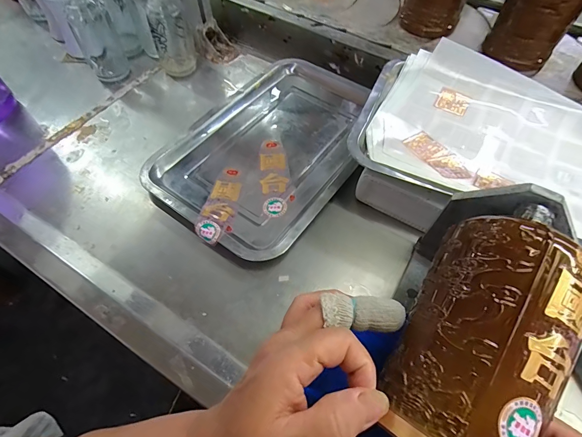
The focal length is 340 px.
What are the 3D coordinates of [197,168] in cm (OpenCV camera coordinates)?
(-11.5, -6.1, 41.3)

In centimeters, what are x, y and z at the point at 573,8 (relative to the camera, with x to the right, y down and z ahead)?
(34.2, -25.5, 40.7)

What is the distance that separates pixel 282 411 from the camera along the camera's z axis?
180 millimetres

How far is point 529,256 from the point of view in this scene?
7.52 inches

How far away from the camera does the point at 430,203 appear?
0.327 m

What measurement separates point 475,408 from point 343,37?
1.619 feet

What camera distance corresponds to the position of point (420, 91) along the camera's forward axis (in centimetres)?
41.1

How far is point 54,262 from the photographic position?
339 millimetres

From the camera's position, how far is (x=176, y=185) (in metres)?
0.397

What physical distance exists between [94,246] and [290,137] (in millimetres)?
261

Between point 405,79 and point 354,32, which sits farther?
point 354,32

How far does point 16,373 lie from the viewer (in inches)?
31.29

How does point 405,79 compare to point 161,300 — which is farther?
point 405,79

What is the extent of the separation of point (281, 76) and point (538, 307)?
0.432 meters

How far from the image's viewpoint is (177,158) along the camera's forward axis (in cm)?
41.1

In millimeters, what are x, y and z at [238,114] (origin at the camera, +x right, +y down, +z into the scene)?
(-71, -143, 461)

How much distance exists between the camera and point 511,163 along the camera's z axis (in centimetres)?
35.6

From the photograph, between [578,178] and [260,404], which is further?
[578,178]

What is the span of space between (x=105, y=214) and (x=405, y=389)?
0.341 meters

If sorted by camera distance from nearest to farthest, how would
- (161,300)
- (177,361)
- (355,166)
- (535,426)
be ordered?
(535,426), (177,361), (161,300), (355,166)

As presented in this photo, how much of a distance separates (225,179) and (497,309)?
0.307 metres

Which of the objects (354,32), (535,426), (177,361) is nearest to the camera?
(535,426)

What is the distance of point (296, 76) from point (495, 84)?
0.858 feet
